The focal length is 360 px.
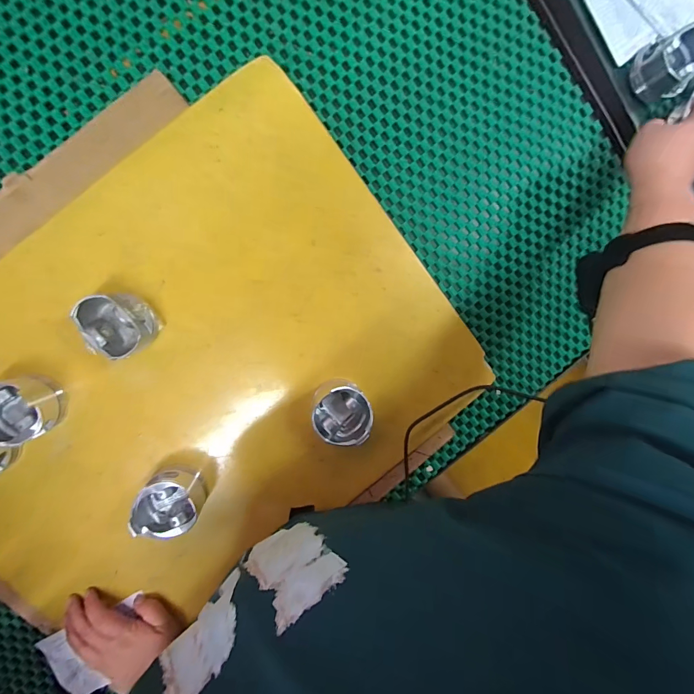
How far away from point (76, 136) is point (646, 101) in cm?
73.2

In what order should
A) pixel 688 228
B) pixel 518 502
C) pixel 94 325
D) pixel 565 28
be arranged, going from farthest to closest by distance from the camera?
pixel 565 28 > pixel 94 325 > pixel 688 228 > pixel 518 502

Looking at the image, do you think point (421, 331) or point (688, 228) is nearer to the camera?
point (688, 228)

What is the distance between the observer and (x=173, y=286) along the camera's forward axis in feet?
1.40

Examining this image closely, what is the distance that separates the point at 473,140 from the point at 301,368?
36.7 cm

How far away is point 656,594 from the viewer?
16.1 centimetres

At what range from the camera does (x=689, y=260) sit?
11.90 inches

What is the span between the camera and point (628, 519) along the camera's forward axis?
17.7 centimetres

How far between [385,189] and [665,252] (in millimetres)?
295

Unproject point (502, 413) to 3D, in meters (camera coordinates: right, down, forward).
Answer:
(0.223, 0.096, 0.522)

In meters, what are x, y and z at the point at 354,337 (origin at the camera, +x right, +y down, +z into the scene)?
(0.010, -0.012, 0.469)

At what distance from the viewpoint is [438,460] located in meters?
0.52

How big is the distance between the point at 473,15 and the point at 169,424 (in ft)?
2.08

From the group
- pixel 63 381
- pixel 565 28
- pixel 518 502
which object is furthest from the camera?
pixel 565 28

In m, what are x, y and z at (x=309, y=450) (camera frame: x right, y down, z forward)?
(-0.049, 0.135, 0.475)

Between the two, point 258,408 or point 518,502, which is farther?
point 258,408

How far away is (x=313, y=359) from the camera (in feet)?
1.54

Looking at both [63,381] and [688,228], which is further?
[63,381]

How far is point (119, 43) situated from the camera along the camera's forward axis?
405 mm

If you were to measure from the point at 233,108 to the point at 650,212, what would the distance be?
1.455 feet

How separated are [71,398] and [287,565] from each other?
36.1cm

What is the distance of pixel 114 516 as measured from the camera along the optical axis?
0.47 meters

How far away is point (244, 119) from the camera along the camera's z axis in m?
0.41
